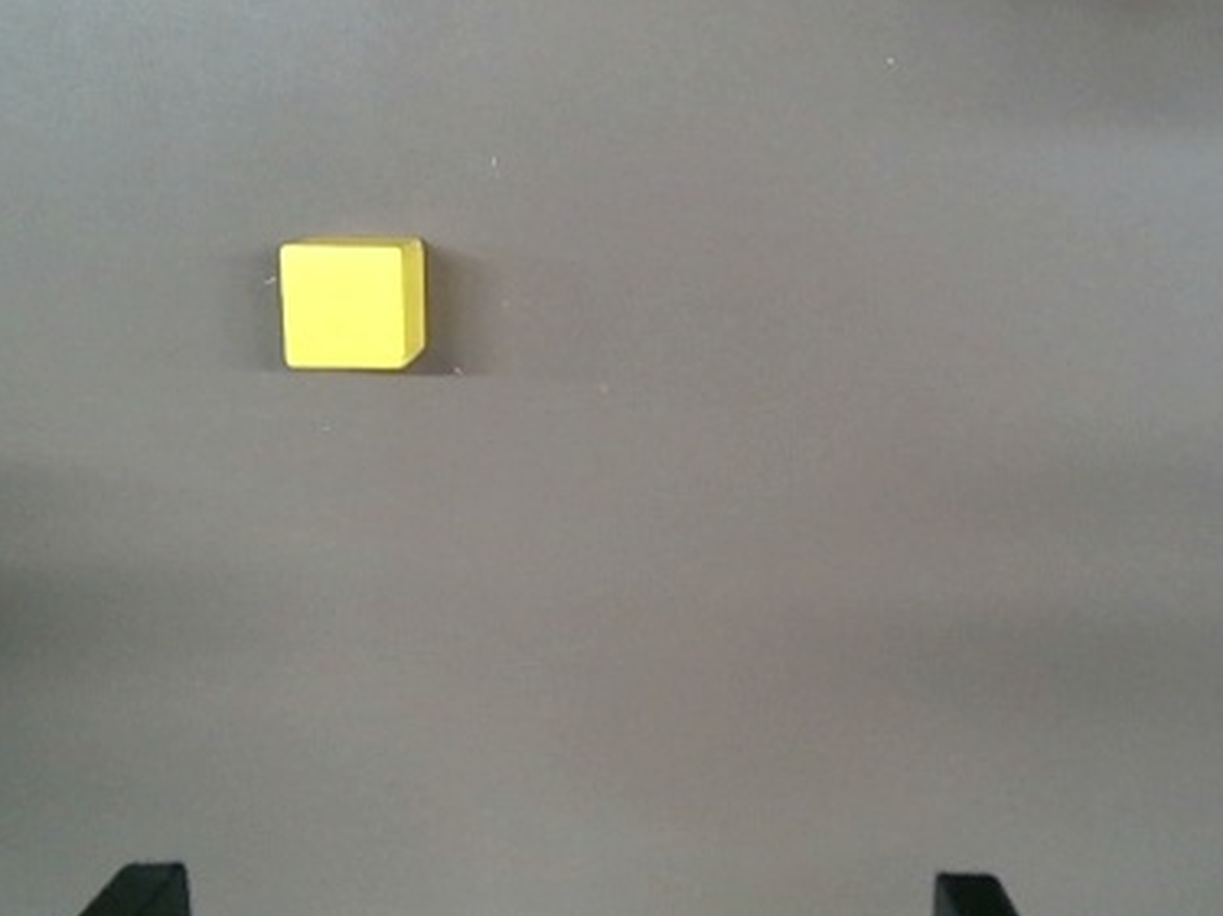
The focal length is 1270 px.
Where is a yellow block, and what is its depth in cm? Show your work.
Position in the image: (347, 291)
Opposite edges: (282, 304), (422, 304)
Apparent size = 422 - 282 = 140 px
Physical size ≈ 5.6 cm
Distance = focal length * physical size / apparent size = 1270 * 5.6 / 140 = 50.8 cm
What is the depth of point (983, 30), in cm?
53.1
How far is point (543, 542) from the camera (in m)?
0.584
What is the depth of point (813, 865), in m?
0.624
